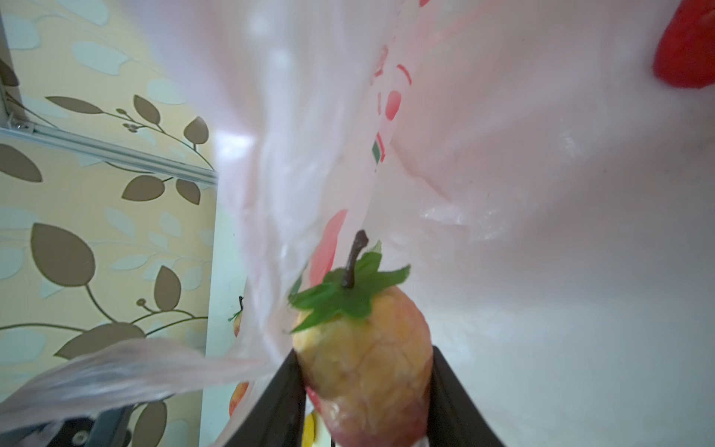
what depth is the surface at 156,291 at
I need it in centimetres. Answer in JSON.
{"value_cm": 64.6}
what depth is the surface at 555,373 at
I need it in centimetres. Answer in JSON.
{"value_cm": 15.5}
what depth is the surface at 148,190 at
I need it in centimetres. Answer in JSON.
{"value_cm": 70.1}
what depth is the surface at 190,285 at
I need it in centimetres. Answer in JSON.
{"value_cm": 70.0}
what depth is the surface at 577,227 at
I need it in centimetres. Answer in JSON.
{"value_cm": 15.7}
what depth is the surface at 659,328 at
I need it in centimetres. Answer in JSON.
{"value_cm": 12.9}
